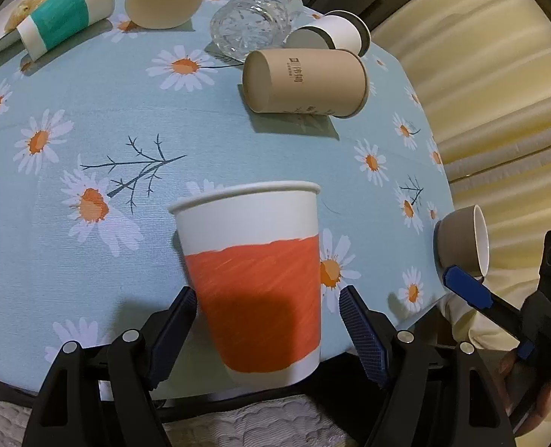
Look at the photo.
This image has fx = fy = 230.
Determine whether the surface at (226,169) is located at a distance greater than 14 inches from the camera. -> no
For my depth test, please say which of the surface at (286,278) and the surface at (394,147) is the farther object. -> I think the surface at (394,147).
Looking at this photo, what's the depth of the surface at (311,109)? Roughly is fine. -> It's 7 inches away.
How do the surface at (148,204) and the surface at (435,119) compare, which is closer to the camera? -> The surface at (148,204), by the look of it.
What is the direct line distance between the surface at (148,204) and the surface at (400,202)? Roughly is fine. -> roughly 10 inches
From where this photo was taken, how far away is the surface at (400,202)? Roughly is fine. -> Depth: 10 inches.
